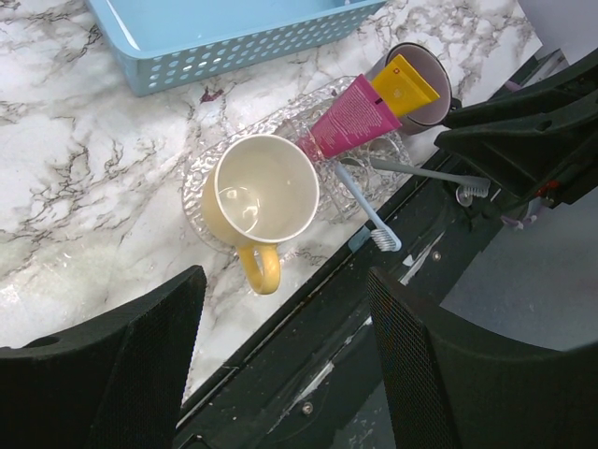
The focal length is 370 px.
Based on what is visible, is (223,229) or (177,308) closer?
(177,308)

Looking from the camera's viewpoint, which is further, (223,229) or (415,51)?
(415,51)

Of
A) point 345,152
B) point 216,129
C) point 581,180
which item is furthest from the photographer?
point 216,129

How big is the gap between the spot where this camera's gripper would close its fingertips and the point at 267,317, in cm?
22.5

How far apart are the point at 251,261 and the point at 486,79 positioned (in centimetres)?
49.2

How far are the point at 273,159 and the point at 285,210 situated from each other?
0.05m

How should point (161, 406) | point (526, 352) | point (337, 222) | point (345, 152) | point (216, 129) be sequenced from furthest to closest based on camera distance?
point (337, 222)
point (216, 129)
point (345, 152)
point (161, 406)
point (526, 352)

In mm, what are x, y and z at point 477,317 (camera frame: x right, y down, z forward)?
(233, 117, 481)

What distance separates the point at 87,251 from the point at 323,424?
0.907 ft

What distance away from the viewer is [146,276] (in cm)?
31.9

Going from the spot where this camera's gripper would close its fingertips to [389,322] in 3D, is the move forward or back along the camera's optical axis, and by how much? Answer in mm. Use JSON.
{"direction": "back", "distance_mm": 36}

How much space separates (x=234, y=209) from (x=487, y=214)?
0.36 m

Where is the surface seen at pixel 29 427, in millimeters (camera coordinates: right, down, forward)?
(-44, 32, 59)

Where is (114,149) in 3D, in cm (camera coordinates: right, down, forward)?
(-16.6, -7.1, 32.1)

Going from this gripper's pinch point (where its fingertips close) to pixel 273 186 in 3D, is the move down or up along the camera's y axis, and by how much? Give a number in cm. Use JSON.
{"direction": "up", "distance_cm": 5.7}

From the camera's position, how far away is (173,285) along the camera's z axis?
12.1 centimetres

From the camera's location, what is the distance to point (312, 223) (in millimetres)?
397

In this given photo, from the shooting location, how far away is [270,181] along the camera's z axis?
0.33 m

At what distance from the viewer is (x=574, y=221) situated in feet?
1.99

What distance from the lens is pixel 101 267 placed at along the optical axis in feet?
1.00

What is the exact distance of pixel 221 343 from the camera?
0.34m

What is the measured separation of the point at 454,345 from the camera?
7.0 centimetres

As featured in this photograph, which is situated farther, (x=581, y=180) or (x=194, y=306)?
(x=581, y=180)

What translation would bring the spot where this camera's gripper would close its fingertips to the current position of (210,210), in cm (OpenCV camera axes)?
(-6.1, -3.2, 12.3)

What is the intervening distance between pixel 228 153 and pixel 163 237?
117 mm

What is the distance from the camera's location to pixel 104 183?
314 millimetres

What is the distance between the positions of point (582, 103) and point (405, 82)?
117mm
